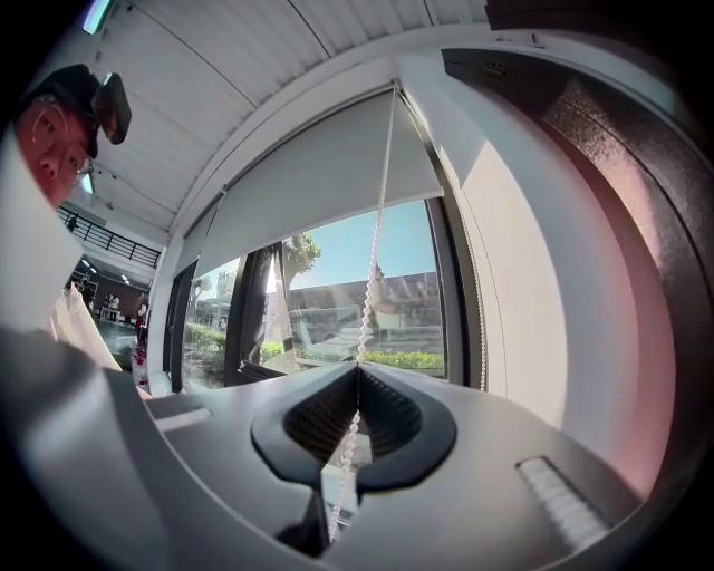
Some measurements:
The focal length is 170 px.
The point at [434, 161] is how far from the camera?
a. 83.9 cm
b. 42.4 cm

b. 42.4 cm

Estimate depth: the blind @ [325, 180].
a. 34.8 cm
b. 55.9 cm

b. 55.9 cm

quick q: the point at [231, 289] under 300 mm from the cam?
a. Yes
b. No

b. No

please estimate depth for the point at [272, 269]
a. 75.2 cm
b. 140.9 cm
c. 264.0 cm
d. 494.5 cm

a. 75.2 cm

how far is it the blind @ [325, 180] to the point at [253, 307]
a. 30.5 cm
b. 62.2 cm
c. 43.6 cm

b. 62.2 cm

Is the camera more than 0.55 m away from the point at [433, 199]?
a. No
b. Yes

a. No

